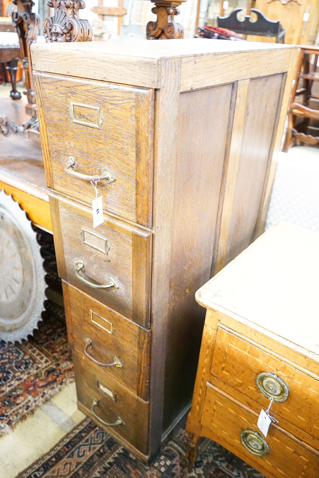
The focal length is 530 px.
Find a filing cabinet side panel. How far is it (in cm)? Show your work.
Pixel: (194, 229)
Opposite edges: (166, 427), (209, 88)
Span in the image = sqrt((209 - 166)^2 + (427 - 88)^2) = 342 px
Physical span: about 104.0 cm
Distance from the camera = focal length * physical span / span in the image = 530 * 104.0 / 342 = 161.2 cm
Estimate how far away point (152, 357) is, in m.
1.636
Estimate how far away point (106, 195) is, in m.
1.448
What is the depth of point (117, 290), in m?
1.582
